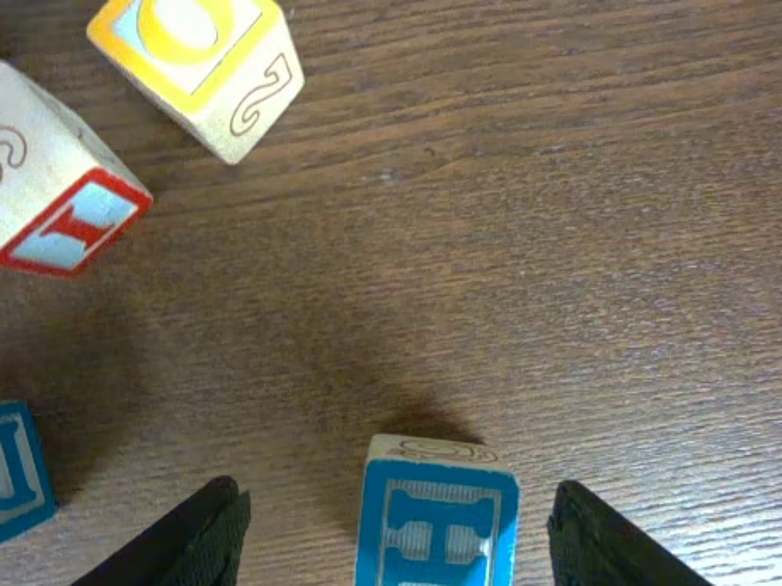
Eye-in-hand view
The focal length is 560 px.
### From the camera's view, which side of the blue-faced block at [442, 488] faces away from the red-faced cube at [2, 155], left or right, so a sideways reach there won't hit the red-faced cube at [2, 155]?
Right

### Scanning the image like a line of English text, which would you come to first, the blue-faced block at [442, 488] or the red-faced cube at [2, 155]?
The red-faced cube

